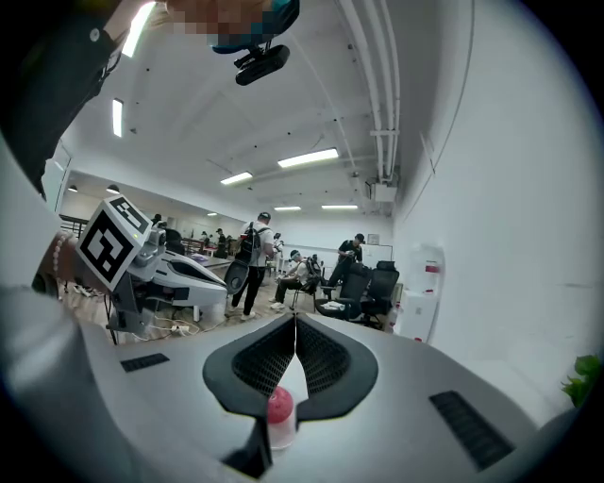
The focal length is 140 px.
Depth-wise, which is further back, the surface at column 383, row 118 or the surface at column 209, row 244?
The surface at column 209, row 244, it's more distant.

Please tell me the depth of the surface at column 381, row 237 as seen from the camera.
Roughly 4.43m from the viewpoint.

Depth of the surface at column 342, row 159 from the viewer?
It's roughly 2.88m from the lens.

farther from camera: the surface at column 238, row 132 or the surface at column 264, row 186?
The surface at column 264, row 186 is more distant.

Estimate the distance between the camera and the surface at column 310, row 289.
The surface at column 310, row 289 sits about 2.66m away.

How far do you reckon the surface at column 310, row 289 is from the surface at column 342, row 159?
roughly 2.85m

